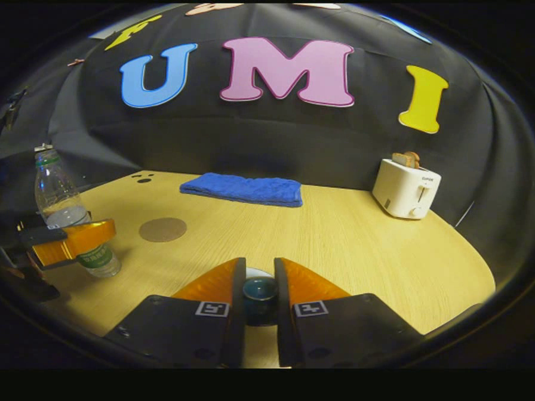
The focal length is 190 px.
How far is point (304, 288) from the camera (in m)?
0.092
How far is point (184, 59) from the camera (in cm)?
46.0
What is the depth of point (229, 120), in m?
0.560
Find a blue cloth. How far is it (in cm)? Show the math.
Position in the image: (274, 191)
Opposite edges: (183, 183), (300, 193)
Apparent span = √((300 - 183)² + (193 - 183)²) = 117 px
True span ≈ 34.7 cm
Depth = focal length · true span / apparent span = 190 · 34.7 / 117 = 56.4 cm
